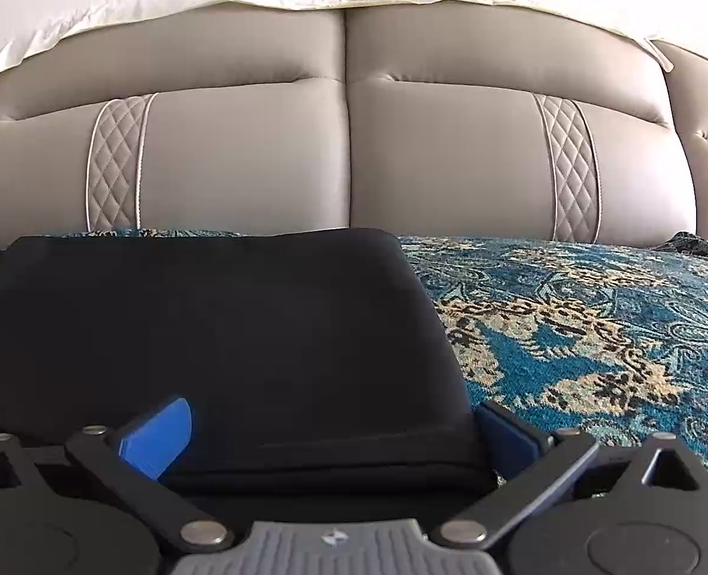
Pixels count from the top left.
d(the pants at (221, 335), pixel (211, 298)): 3.2 cm
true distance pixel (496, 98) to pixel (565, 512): 68.4 cm
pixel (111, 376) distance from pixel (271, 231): 45.2 cm
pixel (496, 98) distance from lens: 62.5 cm
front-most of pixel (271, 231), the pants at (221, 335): The pants at (221, 335)
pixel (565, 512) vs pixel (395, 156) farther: Pixel (395, 156)
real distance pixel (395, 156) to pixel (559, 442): 57.0 cm
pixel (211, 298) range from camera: 20.6 cm
